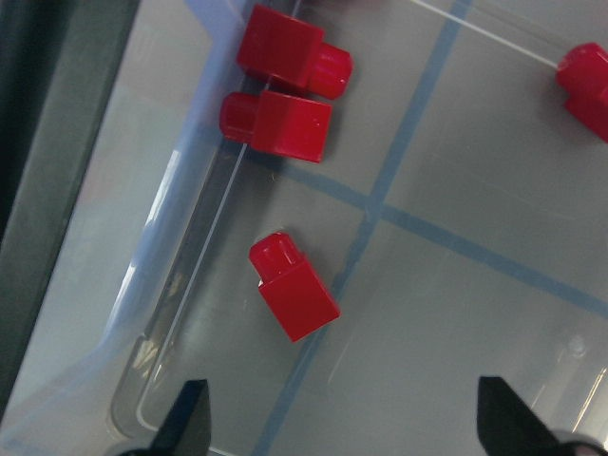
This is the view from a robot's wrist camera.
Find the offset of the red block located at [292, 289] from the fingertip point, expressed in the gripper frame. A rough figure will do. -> Head 2 centimeters left, 2 centimeters up and 8 centimeters forward.
